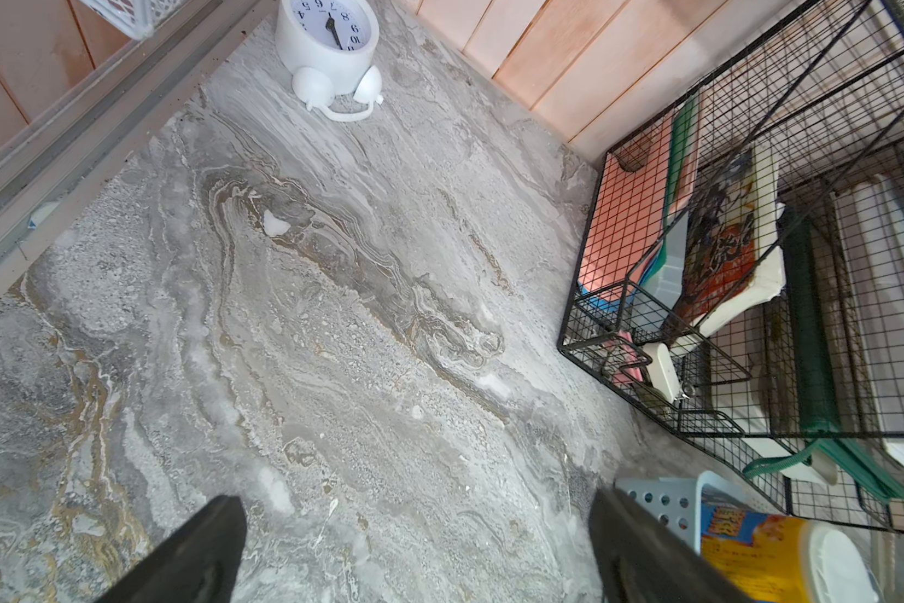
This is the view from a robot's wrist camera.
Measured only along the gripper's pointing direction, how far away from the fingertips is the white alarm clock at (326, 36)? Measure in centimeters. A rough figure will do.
Approximately 33 cm.
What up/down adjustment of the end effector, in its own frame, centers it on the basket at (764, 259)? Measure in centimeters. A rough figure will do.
The up/down move of the end effector in its own frame that lines it up with the basket at (764, 259) is 4 cm down.
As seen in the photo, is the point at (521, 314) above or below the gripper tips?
In the photo, the point at (521, 314) is above the gripper tips.
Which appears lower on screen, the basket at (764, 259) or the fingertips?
In the picture, the fingertips appear lower than the basket at (764, 259).
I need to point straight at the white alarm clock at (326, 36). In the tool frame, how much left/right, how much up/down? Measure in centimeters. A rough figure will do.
Move the gripper 8 cm to the left and 13 cm up.
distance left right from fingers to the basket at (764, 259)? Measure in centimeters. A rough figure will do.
Should be 32 cm to the right.
